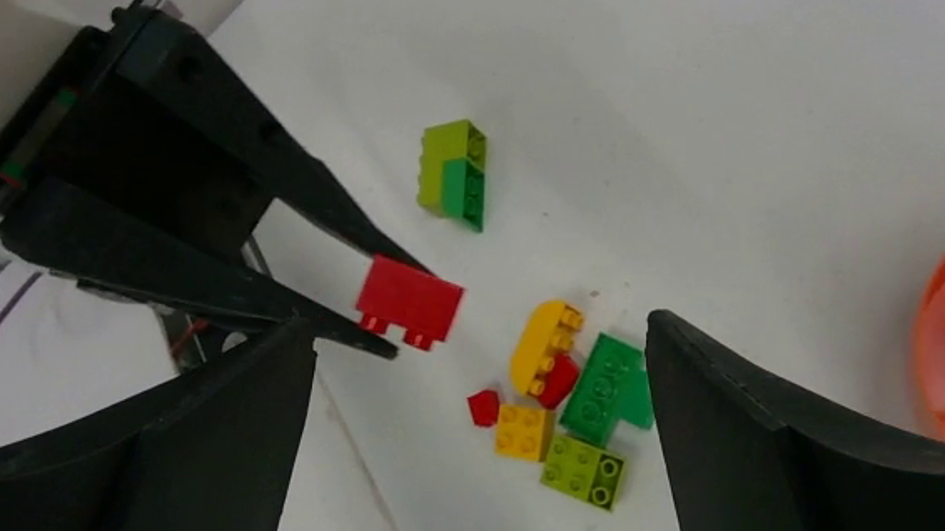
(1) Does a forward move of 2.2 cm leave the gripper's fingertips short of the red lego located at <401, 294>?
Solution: yep
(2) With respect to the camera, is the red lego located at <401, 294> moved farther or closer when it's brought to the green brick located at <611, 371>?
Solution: farther
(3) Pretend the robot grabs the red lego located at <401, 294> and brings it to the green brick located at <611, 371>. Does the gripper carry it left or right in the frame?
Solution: right
